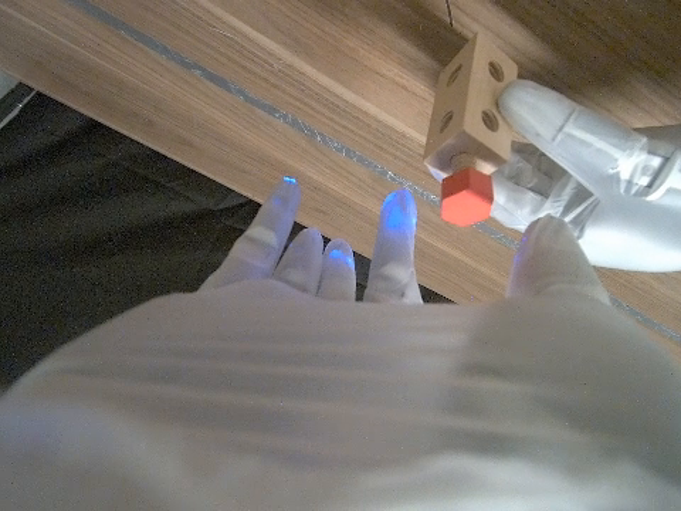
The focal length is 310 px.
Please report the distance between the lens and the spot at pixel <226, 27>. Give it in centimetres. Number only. 32.3
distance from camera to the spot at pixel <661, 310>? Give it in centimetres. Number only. 45.1
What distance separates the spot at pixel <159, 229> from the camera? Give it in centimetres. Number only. 57.5
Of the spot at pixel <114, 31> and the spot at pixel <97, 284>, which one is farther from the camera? spot at pixel <97, 284>
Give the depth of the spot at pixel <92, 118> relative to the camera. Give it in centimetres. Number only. 58.5
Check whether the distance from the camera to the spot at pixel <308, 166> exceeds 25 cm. yes
